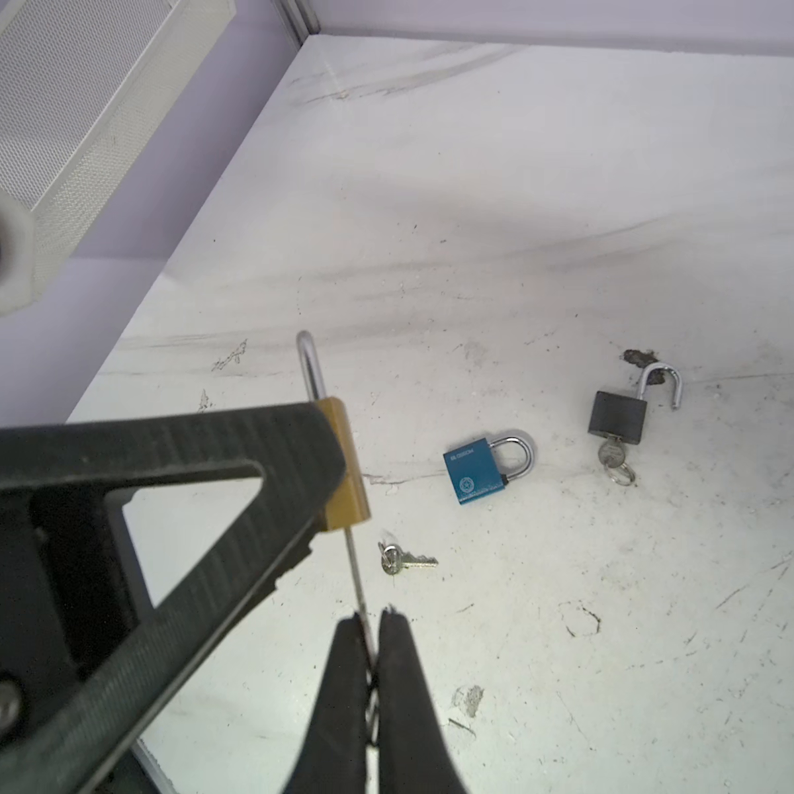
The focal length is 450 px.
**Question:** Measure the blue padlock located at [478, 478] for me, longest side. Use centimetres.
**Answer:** 6.3 cm

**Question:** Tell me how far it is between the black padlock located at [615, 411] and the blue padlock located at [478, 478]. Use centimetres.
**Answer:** 10.3 cm

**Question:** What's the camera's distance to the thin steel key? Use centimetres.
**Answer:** 33.9 cm

